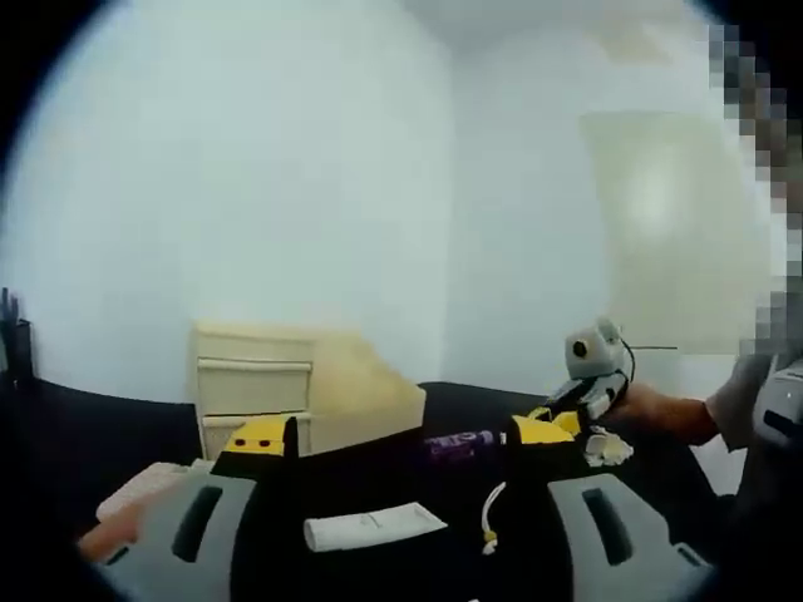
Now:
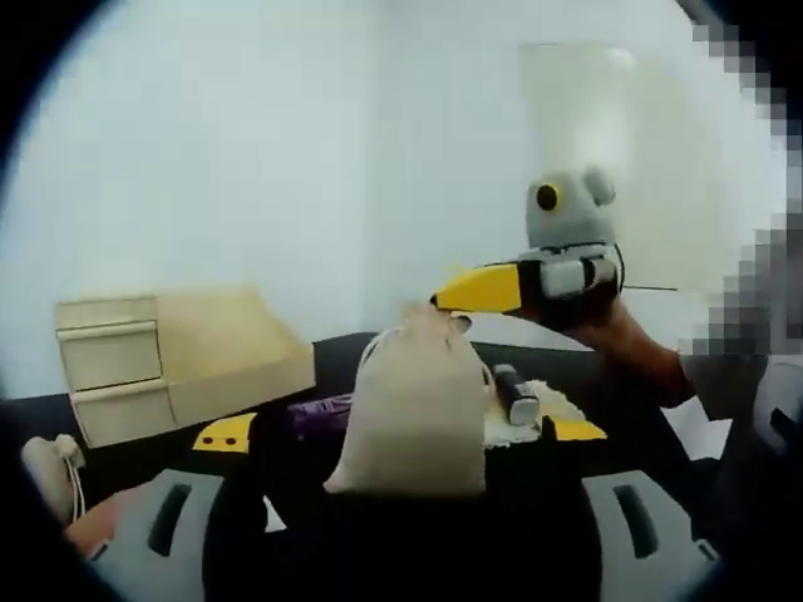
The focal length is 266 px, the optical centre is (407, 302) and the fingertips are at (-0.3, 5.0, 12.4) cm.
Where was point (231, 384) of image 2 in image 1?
[363, 420]
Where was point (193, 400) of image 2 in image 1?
[327, 431]
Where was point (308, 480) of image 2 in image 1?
[454, 497]
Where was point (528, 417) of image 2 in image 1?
[598, 448]
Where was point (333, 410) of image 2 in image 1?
[458, 444]
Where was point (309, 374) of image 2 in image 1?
[420, 415]
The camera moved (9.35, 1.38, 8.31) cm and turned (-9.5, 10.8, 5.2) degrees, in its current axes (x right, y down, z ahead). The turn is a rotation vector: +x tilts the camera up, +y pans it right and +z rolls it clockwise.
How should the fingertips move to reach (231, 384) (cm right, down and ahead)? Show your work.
In image 1: (363, 420)
Lens distortion: too large to triangulate
Depth ≈ 24.6 cm
Right of the camera ≈ -20.1 cm
Down from the camera ≈ 9.4 cm
Offset = (right, down, depth) - fingertips = (-20.1, 9.4, 24.6) - (-0.3, 5.0, 12.4) = (-19.8, 4.4, 12.2) cm
Between the fingers? no
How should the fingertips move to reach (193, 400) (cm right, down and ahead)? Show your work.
In image 1: (327, 431)
Lens distortion: too large to triangulate
Depth ≈ 20.3 cm
Right of the camera ≈ -23.0 cm
Down from the camera ≈ 10.6 cm
Offset = (right, down, depth) - fingertips = (-23.0, 10.6, 20.3) - (-0.3, 5.0, 12.4) = (-22.7, 5.6, 7.9) cm
Between the fingers? no
